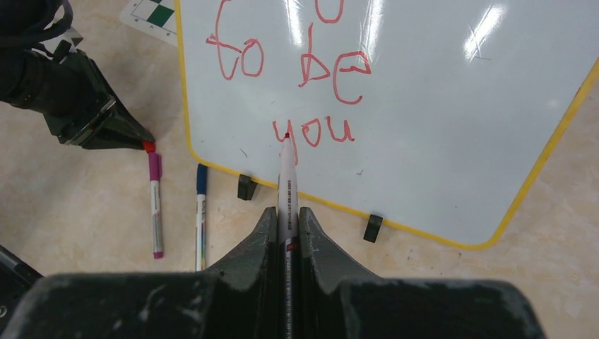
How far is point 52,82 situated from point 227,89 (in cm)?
17.6

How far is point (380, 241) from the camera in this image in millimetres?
335

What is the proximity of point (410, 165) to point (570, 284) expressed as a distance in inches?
7.83

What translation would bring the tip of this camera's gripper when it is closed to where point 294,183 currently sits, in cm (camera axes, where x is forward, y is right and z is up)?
(0.9, 0.1, 1.5)

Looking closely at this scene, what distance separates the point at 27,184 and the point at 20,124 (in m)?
0.111

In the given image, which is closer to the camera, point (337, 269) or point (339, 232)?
point (337, 269)

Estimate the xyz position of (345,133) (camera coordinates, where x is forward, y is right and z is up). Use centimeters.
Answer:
(28.9, 4.3, 3.6)

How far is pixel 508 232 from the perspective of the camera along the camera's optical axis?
0.316m

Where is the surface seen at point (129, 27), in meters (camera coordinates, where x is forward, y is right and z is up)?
(0.503, -0.284, 0.240)

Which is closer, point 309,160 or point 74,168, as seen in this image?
point 309,160

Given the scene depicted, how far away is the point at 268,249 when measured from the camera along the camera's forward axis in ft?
0.288

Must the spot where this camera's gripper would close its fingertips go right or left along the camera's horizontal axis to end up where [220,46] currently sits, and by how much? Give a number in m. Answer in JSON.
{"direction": "left", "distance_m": 0.073}

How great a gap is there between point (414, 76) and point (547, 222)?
22.1 cm

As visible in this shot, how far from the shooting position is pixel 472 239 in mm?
289

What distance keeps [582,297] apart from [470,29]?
0.907 ft

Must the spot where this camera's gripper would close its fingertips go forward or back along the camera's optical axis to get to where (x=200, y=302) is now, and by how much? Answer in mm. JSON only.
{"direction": "back", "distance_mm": 118}

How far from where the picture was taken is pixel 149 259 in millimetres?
375

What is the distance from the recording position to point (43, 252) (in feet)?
1.323

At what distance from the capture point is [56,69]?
311mm

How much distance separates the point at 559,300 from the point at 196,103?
42.1 centimetres

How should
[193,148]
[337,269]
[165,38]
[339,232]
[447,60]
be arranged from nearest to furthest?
1. [337,269]
2. [447,60]
3. [339,232]
4. [193,148]
5. [165,38]

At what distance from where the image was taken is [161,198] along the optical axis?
39.7 cm

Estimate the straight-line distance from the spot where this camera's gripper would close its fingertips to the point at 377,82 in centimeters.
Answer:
16.0

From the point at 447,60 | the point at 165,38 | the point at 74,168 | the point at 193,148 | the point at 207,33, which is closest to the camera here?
the point at 447,60

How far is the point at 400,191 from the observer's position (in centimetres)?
29.4

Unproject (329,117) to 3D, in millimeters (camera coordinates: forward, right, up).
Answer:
(288, 28, 51)
